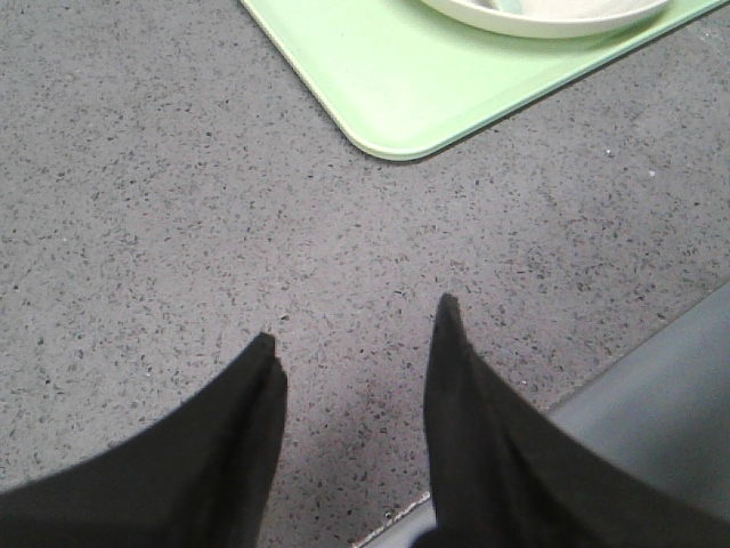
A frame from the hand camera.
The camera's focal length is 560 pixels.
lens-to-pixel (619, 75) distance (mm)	341
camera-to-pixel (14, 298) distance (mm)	262
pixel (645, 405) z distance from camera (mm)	241
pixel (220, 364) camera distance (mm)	248
